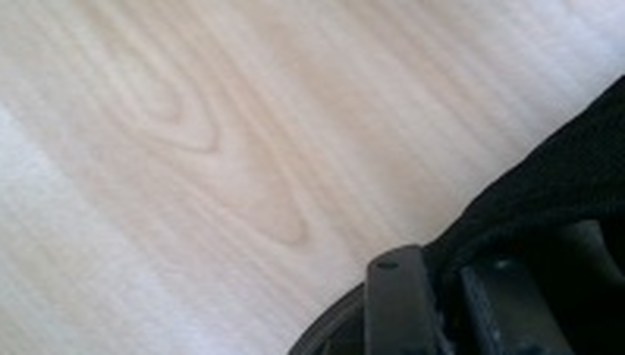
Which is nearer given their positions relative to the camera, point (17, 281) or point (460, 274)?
point (460, 274)

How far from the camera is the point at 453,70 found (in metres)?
0.194

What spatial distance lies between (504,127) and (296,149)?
0.192 feet

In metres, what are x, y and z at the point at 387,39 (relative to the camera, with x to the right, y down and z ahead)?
(0.022, -0.039, 0.197)

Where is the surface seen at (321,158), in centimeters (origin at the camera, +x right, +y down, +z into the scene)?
(0.3, -0.5, 19.5)

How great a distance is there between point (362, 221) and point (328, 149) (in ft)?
0.074

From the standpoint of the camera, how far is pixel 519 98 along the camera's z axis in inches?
7.49

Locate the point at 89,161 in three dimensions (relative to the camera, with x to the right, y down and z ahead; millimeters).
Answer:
(-63, -4, 203)

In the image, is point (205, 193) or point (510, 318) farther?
point (205, 193)

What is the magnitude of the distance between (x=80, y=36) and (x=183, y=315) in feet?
0.280

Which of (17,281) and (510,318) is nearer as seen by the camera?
(510,318)

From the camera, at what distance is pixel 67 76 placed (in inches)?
8.15

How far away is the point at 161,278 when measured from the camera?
19.6 centimetres

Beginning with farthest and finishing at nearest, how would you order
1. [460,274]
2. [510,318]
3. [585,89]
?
[585,89]
[460,274]
[510,318]

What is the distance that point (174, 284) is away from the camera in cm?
19.6

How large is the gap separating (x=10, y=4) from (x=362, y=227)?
120mm

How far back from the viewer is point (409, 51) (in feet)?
0.643

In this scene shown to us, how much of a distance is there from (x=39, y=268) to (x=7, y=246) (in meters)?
0.011

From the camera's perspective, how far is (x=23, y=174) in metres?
0.205

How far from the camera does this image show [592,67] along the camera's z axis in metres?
0.189

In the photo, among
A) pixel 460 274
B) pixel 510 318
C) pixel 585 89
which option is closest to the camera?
pixel 510 318

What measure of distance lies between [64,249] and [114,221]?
0.016 m

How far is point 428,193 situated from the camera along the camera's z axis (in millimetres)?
190
